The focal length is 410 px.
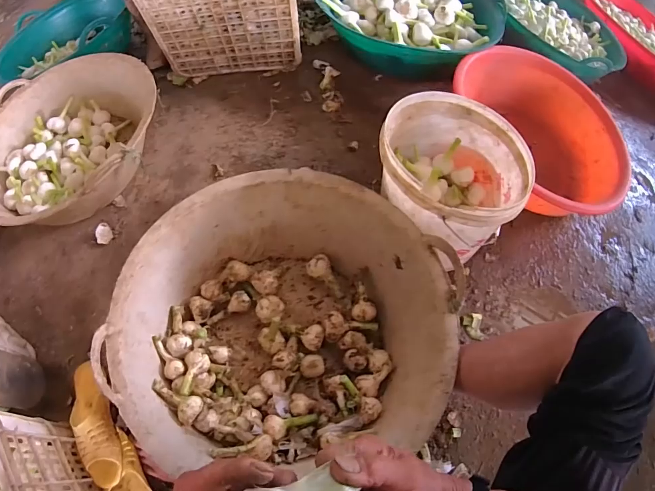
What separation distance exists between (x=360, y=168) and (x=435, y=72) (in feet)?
1.357

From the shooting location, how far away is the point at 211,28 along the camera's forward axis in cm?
86.4

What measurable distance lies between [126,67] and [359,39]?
589 mm

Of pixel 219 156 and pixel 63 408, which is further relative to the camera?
pixel 219 156

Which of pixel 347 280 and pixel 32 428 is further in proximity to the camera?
pixel 347 280

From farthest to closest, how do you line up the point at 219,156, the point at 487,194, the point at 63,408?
the point at 219,156 → the point at 487,194 → the point at 63,408

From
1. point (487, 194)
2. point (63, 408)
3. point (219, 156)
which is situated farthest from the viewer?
point (219, 156)

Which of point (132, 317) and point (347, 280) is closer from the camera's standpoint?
point (132, 317)

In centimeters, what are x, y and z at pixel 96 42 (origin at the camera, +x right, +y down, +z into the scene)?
(-62.4, -62.4, 95.8)

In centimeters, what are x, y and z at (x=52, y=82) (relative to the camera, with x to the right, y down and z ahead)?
(-71.9, -48.7, 88.9)

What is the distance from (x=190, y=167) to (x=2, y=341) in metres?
0.563

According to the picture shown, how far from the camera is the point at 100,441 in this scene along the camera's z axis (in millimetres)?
540

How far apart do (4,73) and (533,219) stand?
1.683 meters

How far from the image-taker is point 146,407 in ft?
1.717

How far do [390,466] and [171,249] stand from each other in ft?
1.794

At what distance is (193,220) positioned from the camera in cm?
68.0

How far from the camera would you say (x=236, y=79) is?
1.046 meters

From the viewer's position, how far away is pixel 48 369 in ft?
2.188

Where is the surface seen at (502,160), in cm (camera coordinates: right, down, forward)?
(34.3, -16.7, 73.1)

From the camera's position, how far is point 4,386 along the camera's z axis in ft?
1.523

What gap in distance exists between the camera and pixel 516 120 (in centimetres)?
98.2

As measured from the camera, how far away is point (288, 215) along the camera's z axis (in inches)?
29.64

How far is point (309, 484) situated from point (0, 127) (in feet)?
3.735
